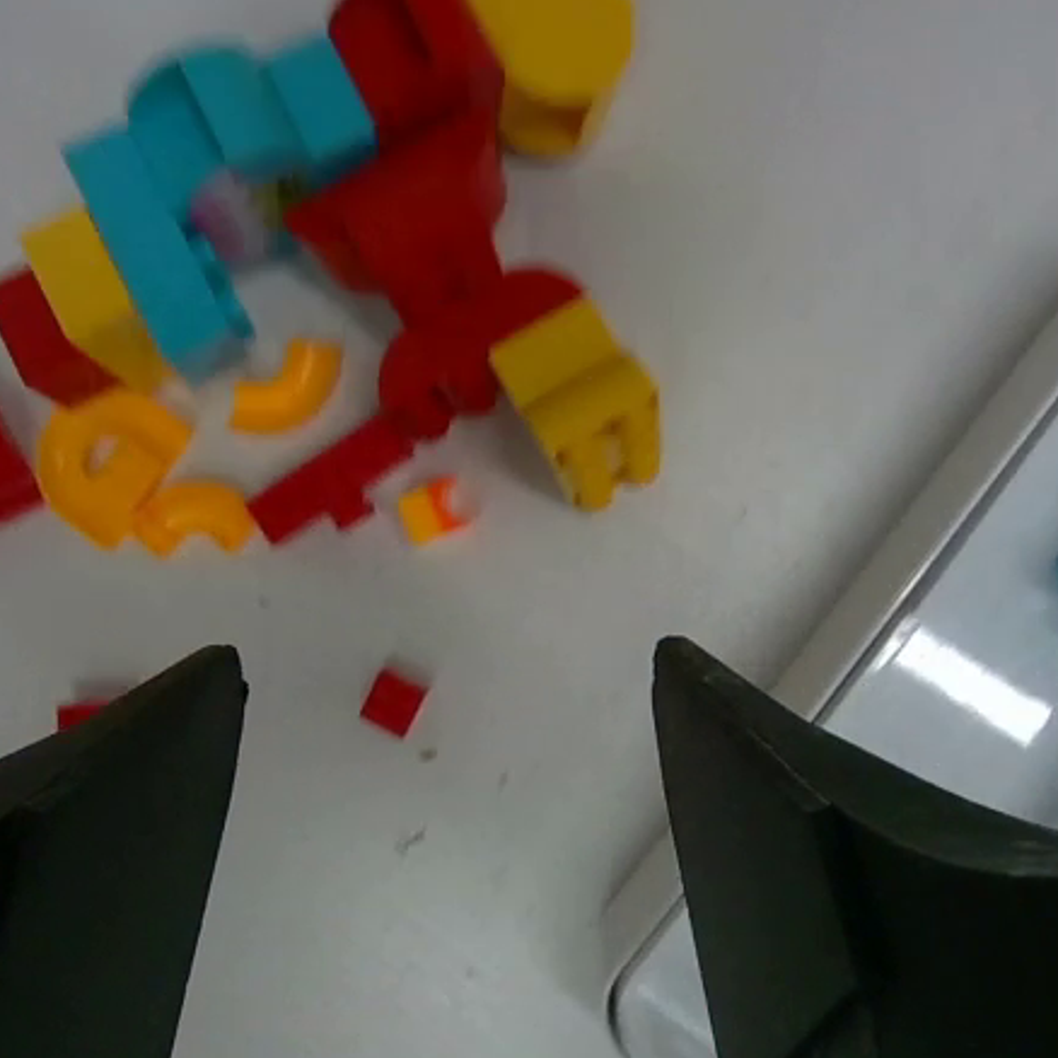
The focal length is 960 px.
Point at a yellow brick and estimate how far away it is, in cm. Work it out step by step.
Position in the image: (66, 252)
Endpoints: (62, 324), (126, 291)
Apparent span = sqrt((126 - 62)^2 + (324 - 291)^2) = 72 px
Real span: about 1.8 cm
Depth = focal length * real span / apparent span = 960 * 1.8 / 72 = 24.0 cm
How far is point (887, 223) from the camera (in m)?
0.286
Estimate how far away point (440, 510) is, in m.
0.282
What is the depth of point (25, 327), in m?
0.256
